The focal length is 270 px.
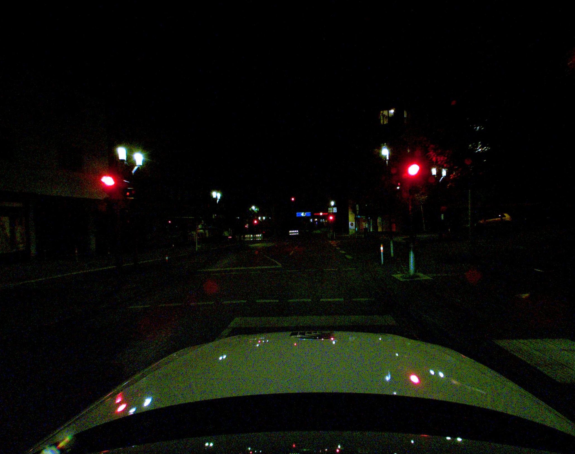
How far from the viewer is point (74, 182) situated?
55.0 feet

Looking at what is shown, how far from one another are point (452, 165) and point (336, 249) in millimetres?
13510

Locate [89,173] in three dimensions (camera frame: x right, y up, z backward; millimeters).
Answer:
(-12079, 3211, -17687)

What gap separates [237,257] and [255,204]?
78.8ft

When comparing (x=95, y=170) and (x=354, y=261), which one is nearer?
(x=354, y=261)

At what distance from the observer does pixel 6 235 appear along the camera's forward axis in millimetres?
14513

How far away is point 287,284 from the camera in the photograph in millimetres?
7527

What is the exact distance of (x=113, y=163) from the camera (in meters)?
8.26

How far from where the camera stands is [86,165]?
57.4 feet

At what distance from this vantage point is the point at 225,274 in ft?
32.2

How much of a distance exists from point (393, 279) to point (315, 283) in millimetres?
2218

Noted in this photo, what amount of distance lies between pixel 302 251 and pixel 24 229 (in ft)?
48.6

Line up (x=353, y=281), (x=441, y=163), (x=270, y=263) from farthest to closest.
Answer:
(x=270, y=263), (x=353, y=281), (x=441, y=163)

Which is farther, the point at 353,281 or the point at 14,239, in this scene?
the point at 14,239

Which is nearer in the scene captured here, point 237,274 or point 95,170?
point 237,274

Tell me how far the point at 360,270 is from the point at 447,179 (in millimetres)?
4600

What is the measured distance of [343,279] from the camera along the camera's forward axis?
7.93 m

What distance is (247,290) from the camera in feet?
22.4

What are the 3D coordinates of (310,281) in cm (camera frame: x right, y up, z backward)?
(69, -157, -786)

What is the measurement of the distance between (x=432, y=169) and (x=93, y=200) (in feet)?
66.8

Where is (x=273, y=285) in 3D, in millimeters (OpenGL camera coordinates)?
(-351, -1590, -7438)

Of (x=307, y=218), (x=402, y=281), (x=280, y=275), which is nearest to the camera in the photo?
(x=402, y=281)

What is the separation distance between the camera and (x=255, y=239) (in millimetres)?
43173
